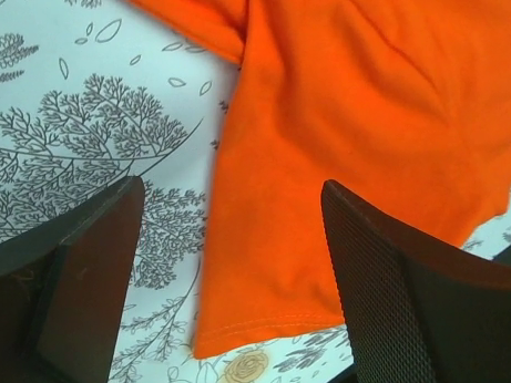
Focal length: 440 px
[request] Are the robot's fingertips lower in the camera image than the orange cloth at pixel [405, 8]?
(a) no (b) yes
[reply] b
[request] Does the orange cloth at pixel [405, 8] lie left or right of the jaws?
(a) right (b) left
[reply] a
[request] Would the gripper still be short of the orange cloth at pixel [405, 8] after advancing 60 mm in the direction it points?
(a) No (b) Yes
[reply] b
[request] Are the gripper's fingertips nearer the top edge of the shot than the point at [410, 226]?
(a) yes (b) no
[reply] a
